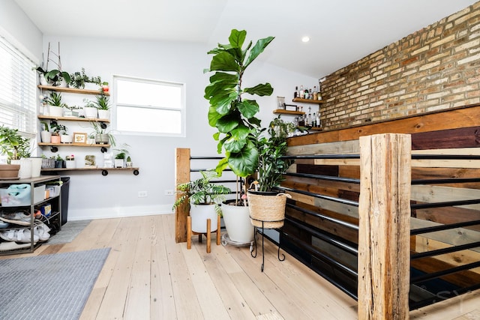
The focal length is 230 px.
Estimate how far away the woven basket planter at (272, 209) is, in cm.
162.5
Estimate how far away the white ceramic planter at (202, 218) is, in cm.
203.7
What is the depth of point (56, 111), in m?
3.021
